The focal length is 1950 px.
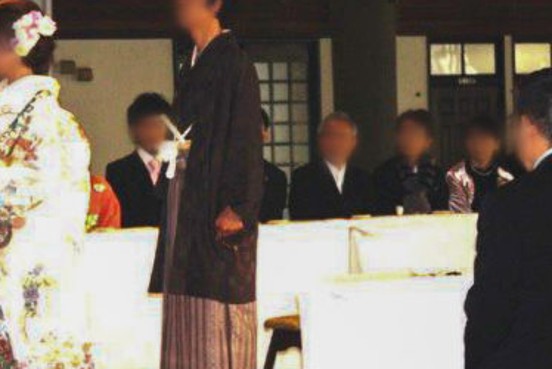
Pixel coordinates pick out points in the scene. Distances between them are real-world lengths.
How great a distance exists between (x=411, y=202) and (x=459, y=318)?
15.3 feet

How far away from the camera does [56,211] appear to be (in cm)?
546

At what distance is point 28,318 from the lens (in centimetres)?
545

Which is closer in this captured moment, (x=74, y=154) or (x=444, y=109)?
(x=74, y=154)

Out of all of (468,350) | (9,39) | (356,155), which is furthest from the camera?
(356,155)

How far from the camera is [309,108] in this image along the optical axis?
14456 mm

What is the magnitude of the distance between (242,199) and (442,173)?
3363 mm

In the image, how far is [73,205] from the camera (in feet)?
18.0

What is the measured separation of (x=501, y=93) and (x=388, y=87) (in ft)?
5.94

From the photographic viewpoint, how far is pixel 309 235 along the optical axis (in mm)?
7730

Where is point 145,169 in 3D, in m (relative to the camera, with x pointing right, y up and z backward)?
(-0.55, 0.07, -8.28)

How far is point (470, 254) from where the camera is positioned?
24.6 ft

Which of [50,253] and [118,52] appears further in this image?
[118,52]

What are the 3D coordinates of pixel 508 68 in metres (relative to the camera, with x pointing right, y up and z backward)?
(1.79, 0.90, -15.20)

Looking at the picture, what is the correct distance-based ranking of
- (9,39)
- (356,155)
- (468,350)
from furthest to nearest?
(356,155), (9,39), (468,350)

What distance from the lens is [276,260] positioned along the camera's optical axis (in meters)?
7.70

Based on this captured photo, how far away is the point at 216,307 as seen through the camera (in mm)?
5903

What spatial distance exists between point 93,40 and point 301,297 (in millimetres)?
9604

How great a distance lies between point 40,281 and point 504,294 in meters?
2.17

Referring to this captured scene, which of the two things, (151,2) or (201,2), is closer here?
(201,2)

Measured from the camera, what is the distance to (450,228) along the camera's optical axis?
7449 mm

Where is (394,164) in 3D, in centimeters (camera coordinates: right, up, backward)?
(55, 9, -911)

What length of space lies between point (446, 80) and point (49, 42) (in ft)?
31.8
